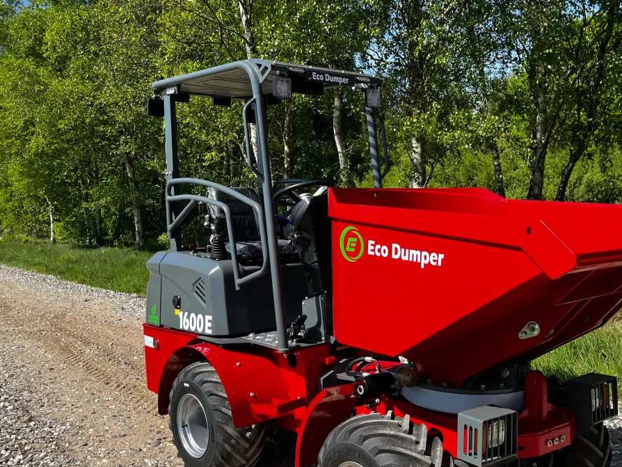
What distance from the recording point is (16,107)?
72.6ft

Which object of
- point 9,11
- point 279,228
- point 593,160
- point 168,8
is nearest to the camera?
point 279,228

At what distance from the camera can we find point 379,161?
4.64 metres

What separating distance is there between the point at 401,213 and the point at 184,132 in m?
13.2

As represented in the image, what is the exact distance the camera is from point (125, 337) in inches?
338

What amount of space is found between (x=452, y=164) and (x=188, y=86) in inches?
481

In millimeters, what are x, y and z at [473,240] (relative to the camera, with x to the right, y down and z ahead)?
(686, 30, 2579)

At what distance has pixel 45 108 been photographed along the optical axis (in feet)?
68.6

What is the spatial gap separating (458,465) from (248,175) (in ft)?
45.7

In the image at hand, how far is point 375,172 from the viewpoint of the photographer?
4.58 meters

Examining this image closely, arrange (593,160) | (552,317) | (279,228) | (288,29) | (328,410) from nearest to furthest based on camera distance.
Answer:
(552,317) < (328,410) < (279,228) < (288,29) < (593,160)

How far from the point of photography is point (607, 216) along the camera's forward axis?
294 centimetres

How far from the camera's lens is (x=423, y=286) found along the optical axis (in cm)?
285

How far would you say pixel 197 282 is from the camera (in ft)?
14.2

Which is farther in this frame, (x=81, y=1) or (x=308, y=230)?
(x=81, y=1)

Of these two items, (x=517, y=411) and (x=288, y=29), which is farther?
(x=288, y=29)

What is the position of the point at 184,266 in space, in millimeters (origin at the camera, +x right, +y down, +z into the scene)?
(-913, 243, 4467)

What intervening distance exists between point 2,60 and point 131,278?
1668cm

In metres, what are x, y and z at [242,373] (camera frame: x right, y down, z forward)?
(-0.44, 0.90, 3.97)

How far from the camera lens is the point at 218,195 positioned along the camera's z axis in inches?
171

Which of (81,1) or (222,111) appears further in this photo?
(81,1)

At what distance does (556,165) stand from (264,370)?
68.4 ft

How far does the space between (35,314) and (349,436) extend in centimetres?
915
